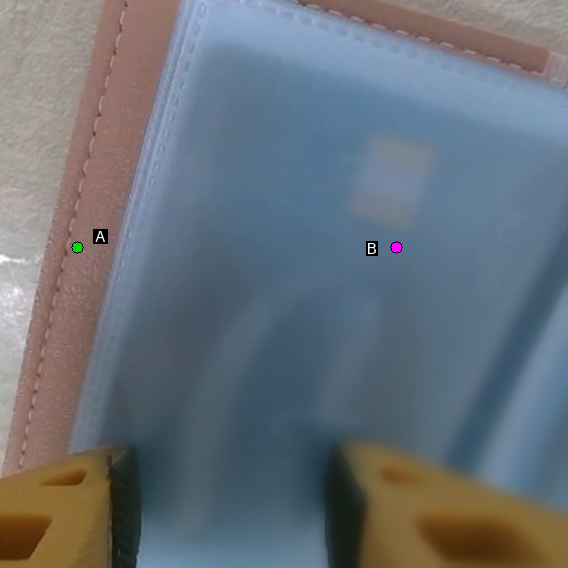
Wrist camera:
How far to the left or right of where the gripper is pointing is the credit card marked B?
22 mm right or so.
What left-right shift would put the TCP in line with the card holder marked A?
25 mm left.
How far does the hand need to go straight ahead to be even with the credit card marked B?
9 mm or so.
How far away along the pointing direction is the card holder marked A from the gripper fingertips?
Estimated 20 mm.
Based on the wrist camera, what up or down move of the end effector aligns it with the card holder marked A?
Jog 27 mm up.
